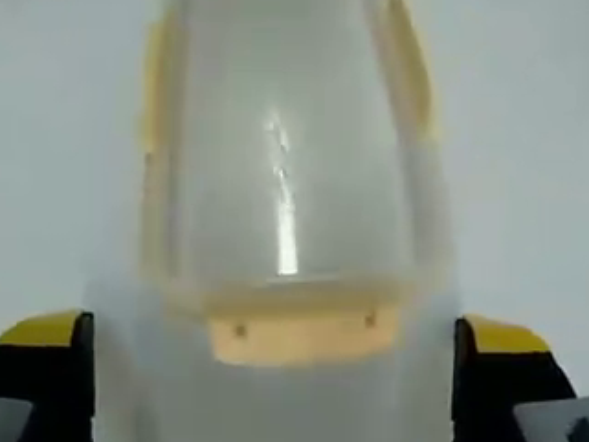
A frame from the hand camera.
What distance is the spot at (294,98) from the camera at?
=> Somewhere near 15.5 cm.
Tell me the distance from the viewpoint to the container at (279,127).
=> Estimated at 15.1 cm.
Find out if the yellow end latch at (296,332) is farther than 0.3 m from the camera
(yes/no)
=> No
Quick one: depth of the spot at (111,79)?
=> 15.6 cm or so.
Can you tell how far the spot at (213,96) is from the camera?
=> Depth: 15.4 cm.
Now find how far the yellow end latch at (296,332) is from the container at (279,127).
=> Estimated: 7.9 cm.
